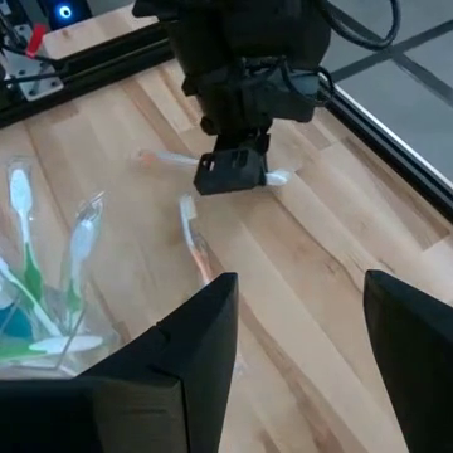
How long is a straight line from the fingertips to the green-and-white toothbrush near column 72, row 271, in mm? 220 millimetres
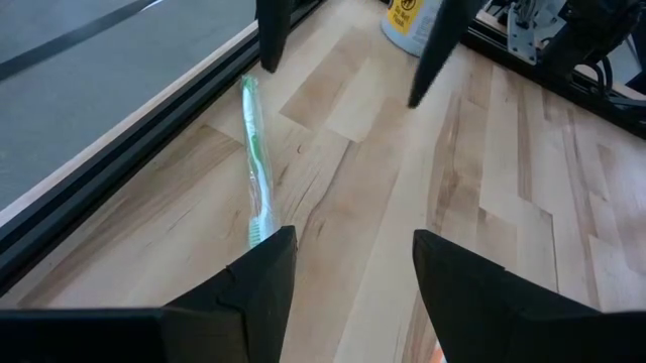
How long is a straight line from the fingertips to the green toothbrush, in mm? 135 millimetres
